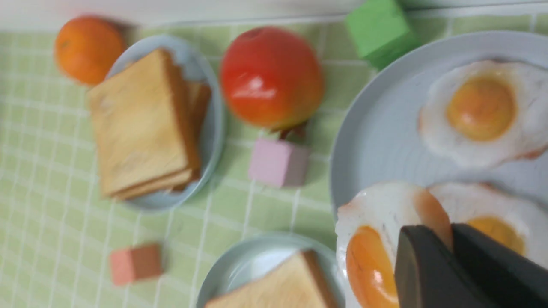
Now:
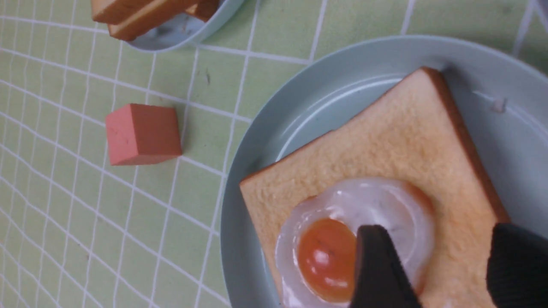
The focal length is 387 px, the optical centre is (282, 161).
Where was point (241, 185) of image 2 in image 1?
[206, 306]
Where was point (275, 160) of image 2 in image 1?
[226, 289]
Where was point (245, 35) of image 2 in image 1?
[206, 203]
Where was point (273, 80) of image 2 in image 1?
[224, 235]
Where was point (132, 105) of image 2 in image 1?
[131, 251]
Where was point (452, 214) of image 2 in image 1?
out of view
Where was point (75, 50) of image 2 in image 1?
[76, 186]
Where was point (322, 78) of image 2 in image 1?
[251, 244]
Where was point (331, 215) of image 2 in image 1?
out of view
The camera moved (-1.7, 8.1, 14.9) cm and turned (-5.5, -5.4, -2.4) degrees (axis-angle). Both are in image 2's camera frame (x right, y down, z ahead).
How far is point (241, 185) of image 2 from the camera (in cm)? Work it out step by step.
Same point in image 1: (206, 306)
Lens distortion: small
Corrected for the turn = (206, 306) rotated by (5.5, 5.4, 2.4) degrees = (240, 261)
Disparity in y = 261 - 185 = 76 px
Pixels from centre = 261 - 161 = 100 px
Depth = (focal length · move down - pixels from centre · move ahead) / disparity = (387 · 8.1 - 100 · 14.9) / 76 = (3134.7 - 1490) / 76 = 1644.7 / 76 = 21.6 cm
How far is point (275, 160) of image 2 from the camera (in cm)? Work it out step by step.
Same point in image 1: (226, 289)
Lens distortion: small
Corrected for the turn = (226, 289) rotated by (5.5, 5.4, 2.4) degrees = (259, 246)
Disparity in y = 246 - 160 = 86 px
Pixels from centre = 246 - 161 = 85 px
Depth = (focal length · move down - pixels from centre · move ahead) / disparity = (387 · 8.1 - 85 · 14.9) / 86 = (3134.7 - 1266.5) / 86 = 1868.2 / 86 = 21.7 cm
